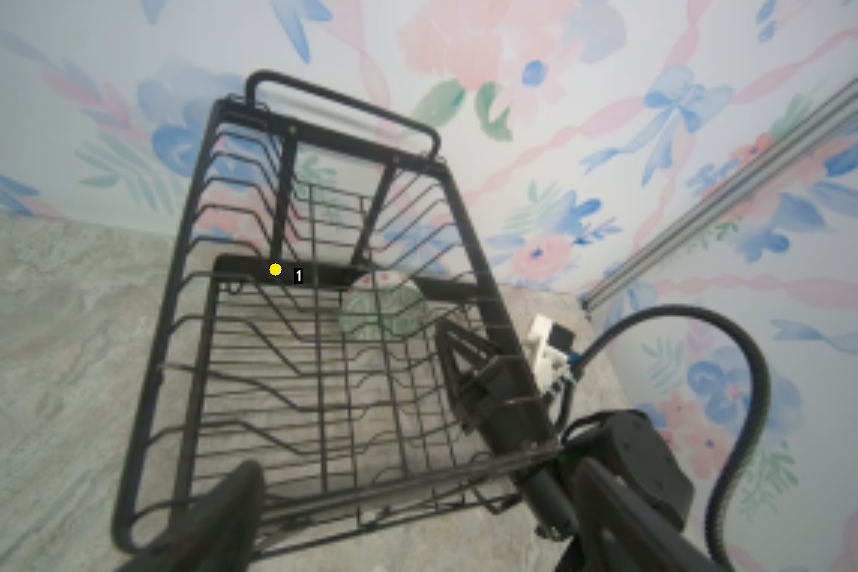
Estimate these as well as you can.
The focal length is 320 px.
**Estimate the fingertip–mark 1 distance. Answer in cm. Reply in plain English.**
The fingertips are 36.5cm from mark 1.

